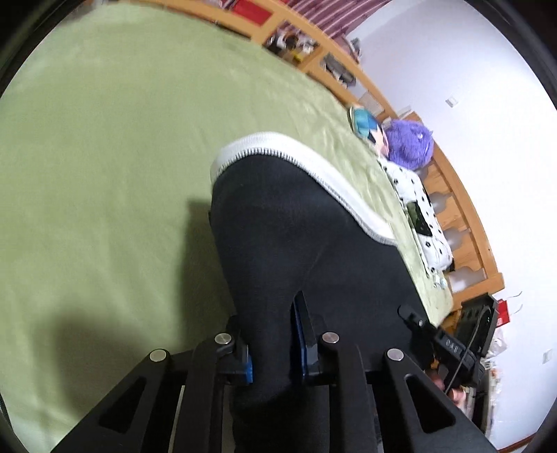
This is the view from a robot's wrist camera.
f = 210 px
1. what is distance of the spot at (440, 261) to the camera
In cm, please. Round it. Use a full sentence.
Relative to the camera, the spot at (440, 261) sits at a depth of 78 centimetres.
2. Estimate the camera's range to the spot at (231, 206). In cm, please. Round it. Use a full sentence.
The distance between the lens and the spot at (231, 206) is 13 centimetres.
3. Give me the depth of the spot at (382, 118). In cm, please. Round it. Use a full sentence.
Looking through the camera, the spot at (382, 118) is about 112 centimetres away.
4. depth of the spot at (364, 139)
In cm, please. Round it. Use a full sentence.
The spot at (364, 139) is at a depth of 91 centimetres.
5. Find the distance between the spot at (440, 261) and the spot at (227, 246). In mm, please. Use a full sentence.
Measured in 3D, the distance from the spot at (440, 261) to the spot at (227, 246) is 1033 millimetres.
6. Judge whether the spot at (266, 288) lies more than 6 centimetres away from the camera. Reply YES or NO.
YES
